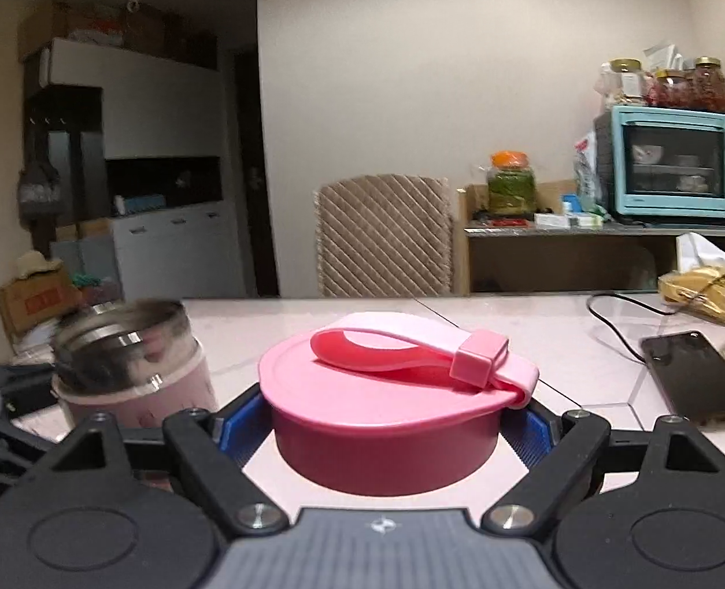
Depth check: which is nearer the camera, the pink cap located at <389, 408> or point <221, 237>?
the pink cap located at <389, 408>
Which has the larger distance to the camera, point <522, 282> or point <666, 179>?
point <522, 282>
I need to know: is point <332, 419> over 4.8 centimetres from the camera?
yes
The pink cap located at <389, 408> from point <221, 237>, distance? [cm]
about 327.1 centimetres
Depth to point <422, 385>, please. [cm]
about 12.0 centimetres
Of point <311, 294> and point <510, 202>, is the latter farther from the camera?
no
